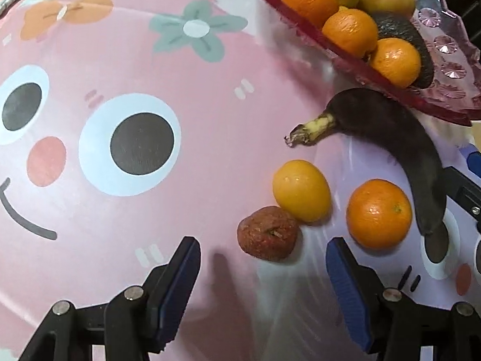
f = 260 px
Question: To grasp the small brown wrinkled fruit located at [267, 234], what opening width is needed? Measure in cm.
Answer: around 3.2 centimeters

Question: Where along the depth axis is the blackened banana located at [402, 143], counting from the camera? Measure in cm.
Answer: around 17.9 centimeters

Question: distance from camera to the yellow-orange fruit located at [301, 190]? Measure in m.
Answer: around 0.141 meters

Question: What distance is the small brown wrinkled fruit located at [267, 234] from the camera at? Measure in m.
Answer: around 0.130 meters

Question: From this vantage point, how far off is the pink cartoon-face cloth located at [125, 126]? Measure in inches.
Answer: around 5.9 inches

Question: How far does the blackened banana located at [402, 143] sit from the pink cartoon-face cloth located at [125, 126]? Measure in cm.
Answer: around 19.6 centimeters

